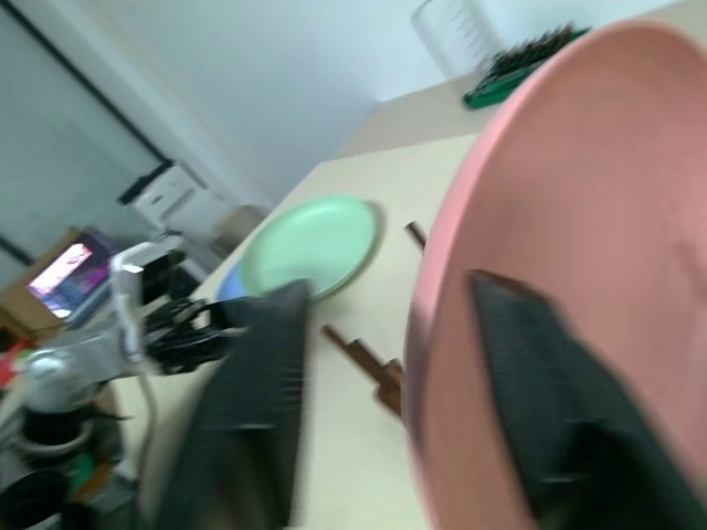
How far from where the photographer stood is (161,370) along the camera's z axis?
362mm

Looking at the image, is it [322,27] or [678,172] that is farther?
[322,27]

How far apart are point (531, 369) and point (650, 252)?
133 mm

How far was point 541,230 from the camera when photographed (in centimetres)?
15.2

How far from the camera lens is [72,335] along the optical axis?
1.343 feet

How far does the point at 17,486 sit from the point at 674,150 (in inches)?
21.72

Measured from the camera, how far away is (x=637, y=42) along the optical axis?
0.452ft

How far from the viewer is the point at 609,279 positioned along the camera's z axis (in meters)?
0.163

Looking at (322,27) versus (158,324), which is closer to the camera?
(158,324)

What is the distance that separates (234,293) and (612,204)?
614 millimetres

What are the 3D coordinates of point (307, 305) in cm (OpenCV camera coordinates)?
(-0.9, 0.9, 9.9)

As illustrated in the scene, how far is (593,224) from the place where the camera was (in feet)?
0.528

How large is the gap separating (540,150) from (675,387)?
10.8 cm

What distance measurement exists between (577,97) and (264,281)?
509 mm

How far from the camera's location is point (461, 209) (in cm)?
9.8

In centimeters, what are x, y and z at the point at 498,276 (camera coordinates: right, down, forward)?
(3.5, 0.3, 10.1)

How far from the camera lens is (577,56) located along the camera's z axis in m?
0.129

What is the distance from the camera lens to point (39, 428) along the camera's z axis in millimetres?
404

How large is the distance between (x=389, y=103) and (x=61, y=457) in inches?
31.87

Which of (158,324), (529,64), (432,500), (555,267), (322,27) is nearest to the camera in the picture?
(432,500)

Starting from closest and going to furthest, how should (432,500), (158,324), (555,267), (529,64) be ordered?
(432,500) < (555,267) < (158,324) < (529,64)

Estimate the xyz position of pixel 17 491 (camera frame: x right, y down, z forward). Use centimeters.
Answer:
(-30.7, 21.1, 40.2)

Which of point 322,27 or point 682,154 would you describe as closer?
point 682,154
